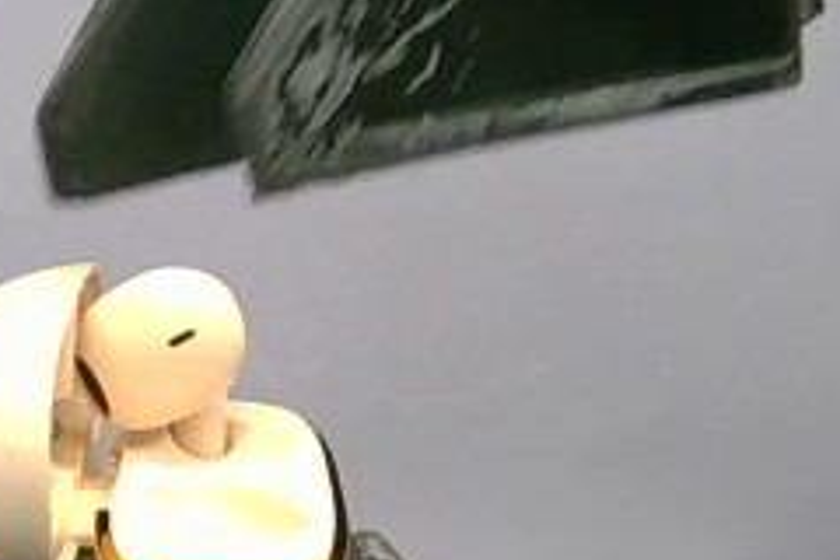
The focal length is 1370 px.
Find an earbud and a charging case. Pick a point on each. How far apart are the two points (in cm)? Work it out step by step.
Earbud: at (162, 341), depth ≈ 13.1 cm
Charging case: at (222, 551), depth ≈ 11.5 cm
Gap in the image plane ≈ 1.9 cm
Depth gap = 13.1 - 11.5 = 1.6 cm
Distance = √(gap in the image plane² + depth gap²) = √(1.9² + 1.6²) = 2.5 cm
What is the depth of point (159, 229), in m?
0.899
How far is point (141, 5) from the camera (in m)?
0.180
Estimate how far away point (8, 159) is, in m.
0.925
